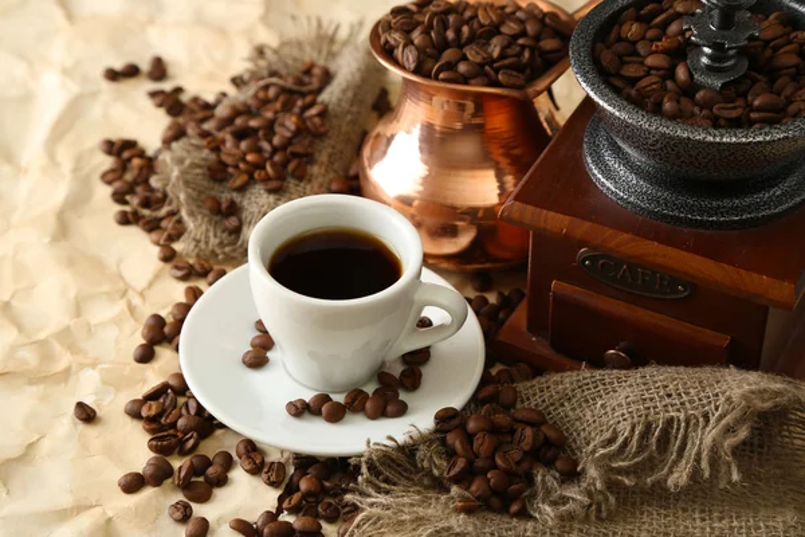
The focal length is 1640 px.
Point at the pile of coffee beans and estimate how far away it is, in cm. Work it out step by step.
Location: (258, 129)
Edges: (164, 144), (326, 112)
Apparent size = √((326 − 164)² + (144 − 112)²) = 165 px
Physical size ≈ 8.1 cm
Depth = focal length × physical size ÷ apparent size = 1640 × 8.1 ÷ 165 = 80.5 cm
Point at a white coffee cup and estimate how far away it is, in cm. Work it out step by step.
Location: (356, 321)
Edges: (256, 227), (417, 348)
Apparent size = √((417 − 256)² + (348 − 227)²) = 201 px
Physical size ≈ 8.0 cm
Depth = focal length × physical size ÷ apparent size = 1640 × 8.0 ÷ 201 = 65.3 cm
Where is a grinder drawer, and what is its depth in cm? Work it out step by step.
Location: (625, 333)
Edges: (550, 316), (727, 355)
Apparent size = √((727 − 550)² + (355 − 316)²) = 181 px
Physical size ≈ 7.5 cm
Depth = focal length × physical size ÷ apparent size = 1640 × 7.5 ÷ 181 = 68.0 cm
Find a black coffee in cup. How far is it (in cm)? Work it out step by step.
Location: (334, 265)
Edges: (269, 263), (401, 267)
Apparent size = √((401 − 269)² + (267 − 263)²) = 132 px
Physical size ≈ 5.4 cm
Depth = focal length × physical size ÷ apparent size = 1640 × 5.4 ÷ 132 = 67.1 cm
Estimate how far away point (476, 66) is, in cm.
70.5
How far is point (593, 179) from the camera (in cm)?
66.4
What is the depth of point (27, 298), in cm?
74.9
